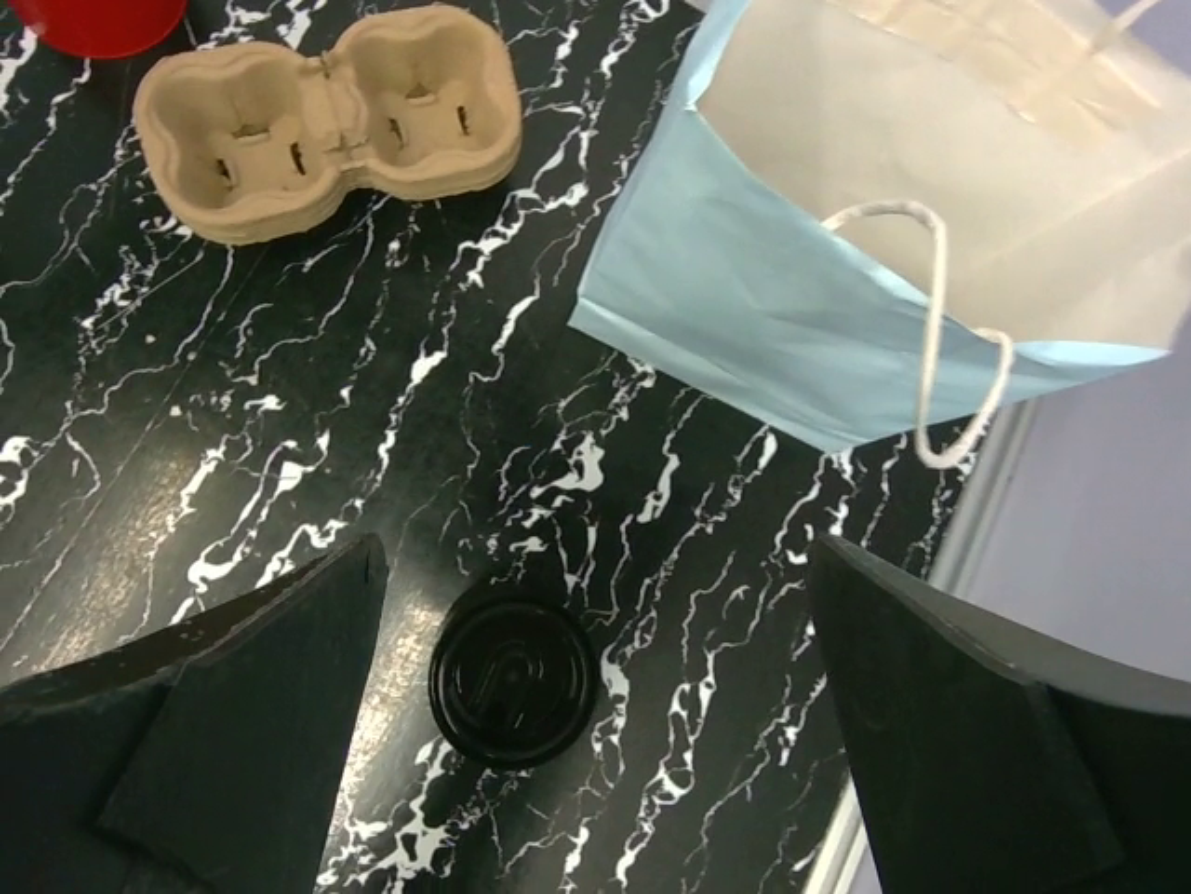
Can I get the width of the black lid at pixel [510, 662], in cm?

8.6cm

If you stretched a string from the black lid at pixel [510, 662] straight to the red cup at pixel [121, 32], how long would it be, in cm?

46.1cm

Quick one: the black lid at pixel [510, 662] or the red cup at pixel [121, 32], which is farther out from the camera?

the red cup

